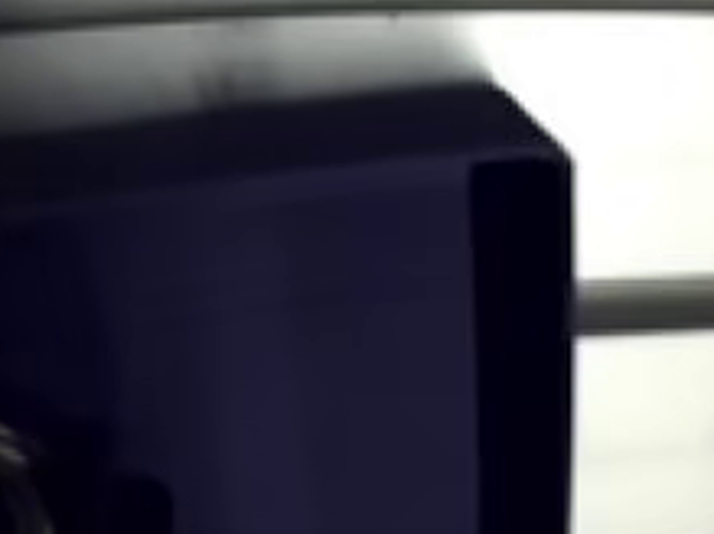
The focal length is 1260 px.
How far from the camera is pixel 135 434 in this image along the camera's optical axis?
17.8 cm

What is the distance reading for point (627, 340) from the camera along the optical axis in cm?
19.0

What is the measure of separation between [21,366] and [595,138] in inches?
3.43

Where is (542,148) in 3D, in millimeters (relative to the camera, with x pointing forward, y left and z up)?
(143, -22, 14)

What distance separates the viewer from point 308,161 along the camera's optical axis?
14.8 cm

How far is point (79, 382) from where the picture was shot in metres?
0.173

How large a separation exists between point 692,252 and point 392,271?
0.047 metres

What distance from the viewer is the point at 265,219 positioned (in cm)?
16.8

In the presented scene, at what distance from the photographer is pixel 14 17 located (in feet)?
0.532

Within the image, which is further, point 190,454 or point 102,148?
point 190,454

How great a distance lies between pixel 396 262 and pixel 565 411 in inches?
1.27

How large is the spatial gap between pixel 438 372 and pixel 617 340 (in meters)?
0.030

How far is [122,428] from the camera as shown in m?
0.177

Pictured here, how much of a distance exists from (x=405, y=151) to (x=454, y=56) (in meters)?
0.030

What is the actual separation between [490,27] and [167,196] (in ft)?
0.169

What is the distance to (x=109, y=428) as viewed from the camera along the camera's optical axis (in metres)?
0.176

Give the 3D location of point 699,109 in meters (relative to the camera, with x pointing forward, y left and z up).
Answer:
(0.176, -0.050, 0.023)

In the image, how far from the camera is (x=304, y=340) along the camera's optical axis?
17.5 centimetres

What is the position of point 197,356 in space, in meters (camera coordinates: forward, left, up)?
(0.174, 0.022, -0.013)
